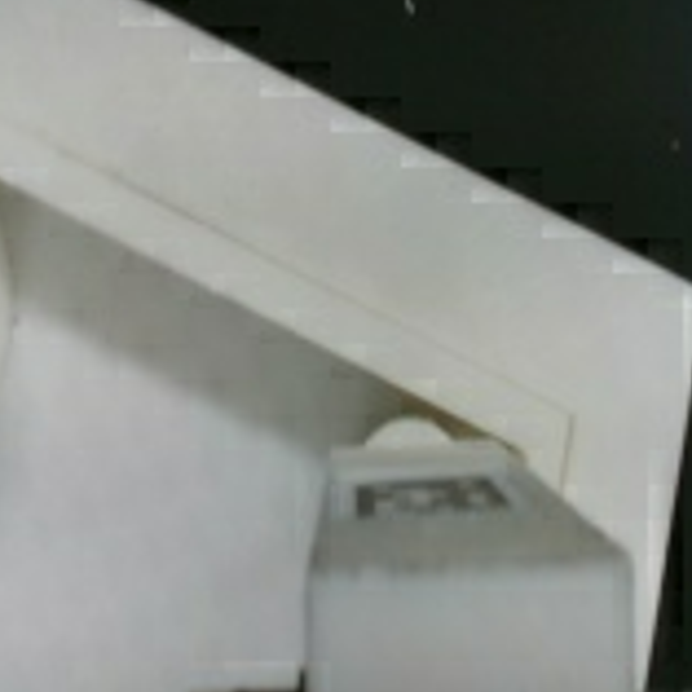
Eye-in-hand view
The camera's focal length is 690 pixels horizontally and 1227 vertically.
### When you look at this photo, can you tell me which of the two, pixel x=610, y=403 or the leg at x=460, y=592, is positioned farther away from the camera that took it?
pixel x=610, y=403

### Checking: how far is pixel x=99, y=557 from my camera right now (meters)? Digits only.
0.168

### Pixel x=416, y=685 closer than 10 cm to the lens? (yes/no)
Yes

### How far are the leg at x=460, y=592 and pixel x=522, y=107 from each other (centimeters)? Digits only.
10.7

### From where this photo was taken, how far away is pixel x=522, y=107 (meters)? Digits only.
0.159

